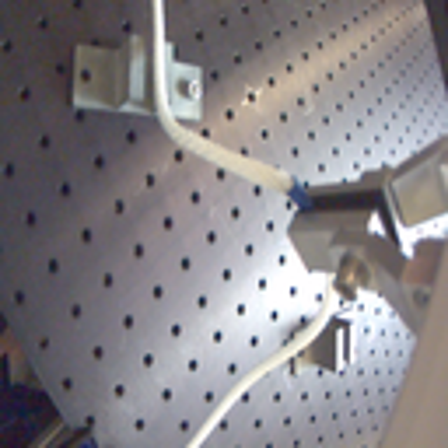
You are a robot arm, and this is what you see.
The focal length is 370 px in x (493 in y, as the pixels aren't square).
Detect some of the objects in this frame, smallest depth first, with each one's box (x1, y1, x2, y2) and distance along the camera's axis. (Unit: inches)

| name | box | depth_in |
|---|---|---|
| silver metal bracket | [74, 35, 203, 122] | 8.1 |
| silver metal bracket | [290, 315, 357, 374] | 11.9 |

